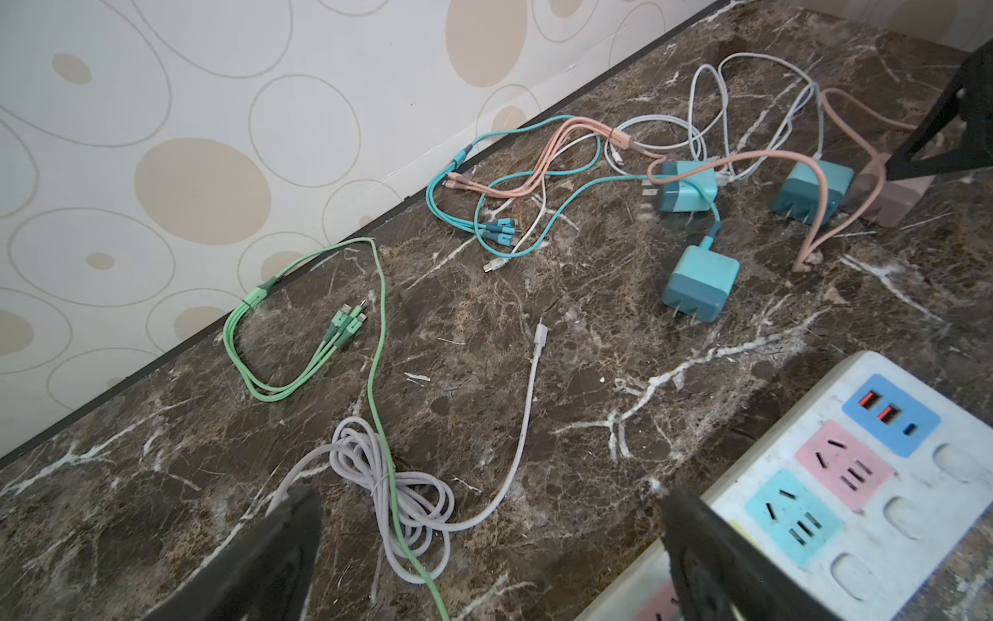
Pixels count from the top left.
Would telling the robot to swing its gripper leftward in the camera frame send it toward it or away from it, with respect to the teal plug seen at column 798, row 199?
away from it

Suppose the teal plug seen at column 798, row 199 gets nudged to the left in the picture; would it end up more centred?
yes

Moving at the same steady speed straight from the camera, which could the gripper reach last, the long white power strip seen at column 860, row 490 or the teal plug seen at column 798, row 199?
the teal plug

